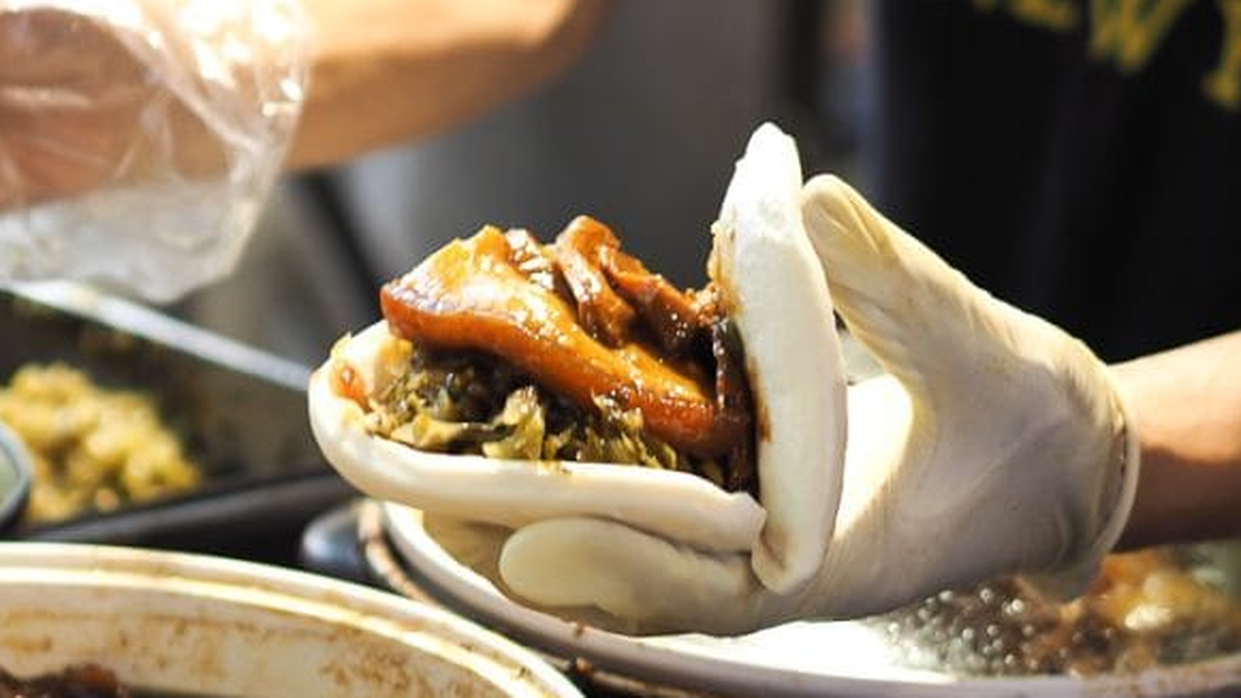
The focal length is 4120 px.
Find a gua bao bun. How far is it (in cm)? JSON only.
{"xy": [611, 383], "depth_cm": 109.1}
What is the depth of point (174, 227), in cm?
146.9
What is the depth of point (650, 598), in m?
1.100
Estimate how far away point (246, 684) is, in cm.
119.3
